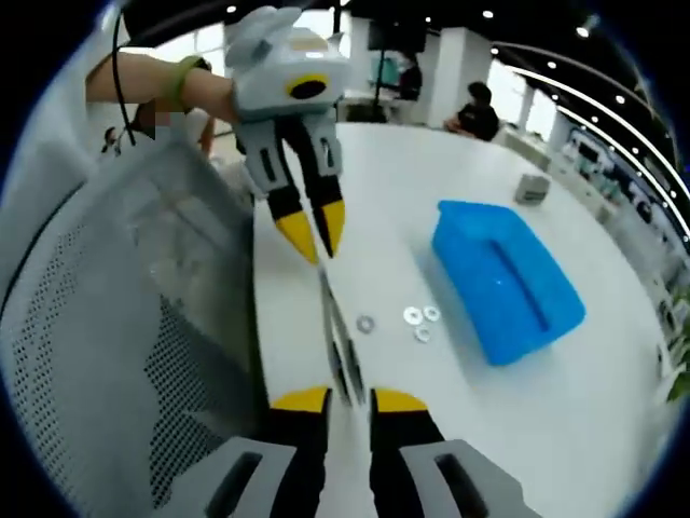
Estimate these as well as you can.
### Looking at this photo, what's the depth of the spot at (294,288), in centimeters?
19.7

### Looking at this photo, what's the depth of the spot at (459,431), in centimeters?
12.3

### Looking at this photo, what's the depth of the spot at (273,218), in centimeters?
16.6

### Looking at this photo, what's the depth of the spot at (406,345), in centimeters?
16.8

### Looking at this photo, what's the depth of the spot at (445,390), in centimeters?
14.5

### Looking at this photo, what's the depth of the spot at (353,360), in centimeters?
15.5

